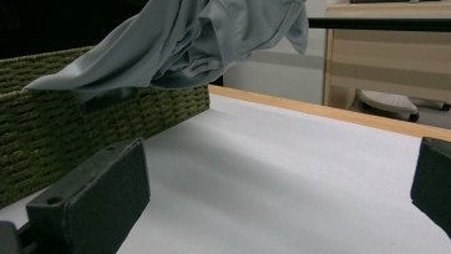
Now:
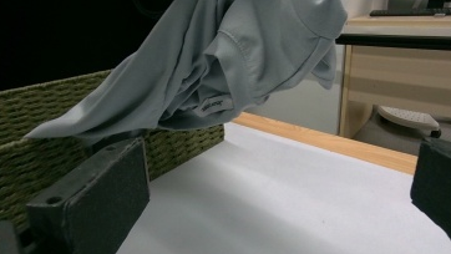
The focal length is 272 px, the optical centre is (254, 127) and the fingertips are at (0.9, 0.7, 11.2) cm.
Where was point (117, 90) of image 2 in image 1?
[118, 48]
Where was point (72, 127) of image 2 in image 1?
[70, 82]
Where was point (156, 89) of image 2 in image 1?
[153, 48]
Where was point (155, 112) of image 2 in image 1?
[149, 71]
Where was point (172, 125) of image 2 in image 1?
[163, 84]
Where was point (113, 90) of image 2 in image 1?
[115, 47]
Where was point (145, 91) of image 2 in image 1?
[143, 50]
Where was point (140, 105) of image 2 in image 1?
[136, 63]
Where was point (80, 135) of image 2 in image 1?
[77, 89]
